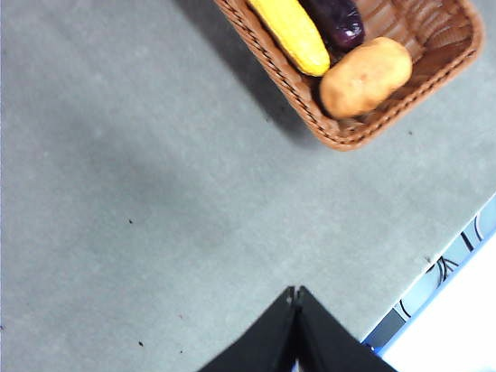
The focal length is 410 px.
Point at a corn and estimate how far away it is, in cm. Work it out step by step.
Position in the image: (285, 18)
Edges: (278, 43), (310, 19)
Span in pixels = √((310 - 278)² + (43 - 19)²) = 40 px
Actual span ≈ 4.0 cm
Depth = focal length · actual span / span in pixels = 410 · 4.0 / 40 = 41.0 cm
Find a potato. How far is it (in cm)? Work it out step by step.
Position in the image: (372, 71)
Edges: (326, 109), (402, 46)
Span in pixels = √((402 - 326)² + (109 - 46)²) = 99 px
Actual span ≈ 10.2 cm
Depth = focal length · actual span / span in pixels = 410 · 10.2 / 99 = 42.2 cm
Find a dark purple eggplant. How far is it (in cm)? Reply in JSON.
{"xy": [336, 18], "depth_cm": 42.3}
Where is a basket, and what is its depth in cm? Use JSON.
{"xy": [440, 32], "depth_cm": 47.9}
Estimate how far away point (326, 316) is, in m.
0.105
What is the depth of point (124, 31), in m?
0.488
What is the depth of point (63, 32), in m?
0.473
